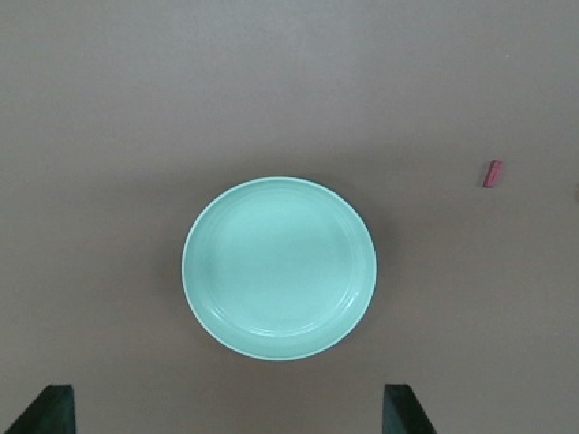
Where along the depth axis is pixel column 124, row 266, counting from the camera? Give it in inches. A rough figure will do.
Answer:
22
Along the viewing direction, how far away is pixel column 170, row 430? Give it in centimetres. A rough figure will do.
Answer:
61
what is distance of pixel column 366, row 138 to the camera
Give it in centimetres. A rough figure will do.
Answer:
53
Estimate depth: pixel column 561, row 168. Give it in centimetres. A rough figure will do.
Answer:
55
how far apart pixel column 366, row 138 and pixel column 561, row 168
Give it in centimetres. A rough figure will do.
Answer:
20
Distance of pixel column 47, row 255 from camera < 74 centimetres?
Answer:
Yes.
